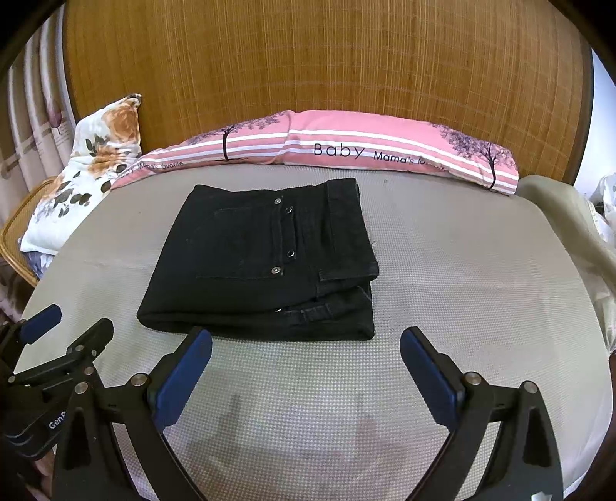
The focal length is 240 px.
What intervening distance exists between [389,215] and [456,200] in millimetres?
164

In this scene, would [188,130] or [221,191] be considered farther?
[188,130]

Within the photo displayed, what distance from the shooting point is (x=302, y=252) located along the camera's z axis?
24.6 centimetres

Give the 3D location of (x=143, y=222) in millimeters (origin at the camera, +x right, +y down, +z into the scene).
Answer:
(-301, -72, 364)

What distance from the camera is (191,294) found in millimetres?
223

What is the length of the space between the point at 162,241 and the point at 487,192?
2.088ft

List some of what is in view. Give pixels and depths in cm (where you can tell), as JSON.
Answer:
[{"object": "woven headboard", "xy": [328, 58], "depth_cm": 40.3}, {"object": "beige cushion", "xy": [559, 207]}]

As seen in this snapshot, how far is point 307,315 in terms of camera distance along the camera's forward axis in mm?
207

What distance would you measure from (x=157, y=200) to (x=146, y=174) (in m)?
0.173

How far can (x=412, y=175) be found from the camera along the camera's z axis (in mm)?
418

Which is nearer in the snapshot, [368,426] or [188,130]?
[368,426]

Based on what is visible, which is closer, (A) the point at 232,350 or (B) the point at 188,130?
(A) the point at 232,350

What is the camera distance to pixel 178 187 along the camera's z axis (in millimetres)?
432

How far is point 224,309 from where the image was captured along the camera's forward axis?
8.26 inches

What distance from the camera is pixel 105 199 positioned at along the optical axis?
0.465m

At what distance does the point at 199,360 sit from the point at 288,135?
0.416 metres

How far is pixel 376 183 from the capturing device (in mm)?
399

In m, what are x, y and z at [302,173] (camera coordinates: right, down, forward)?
(-0.006, -0.166, 0.427)
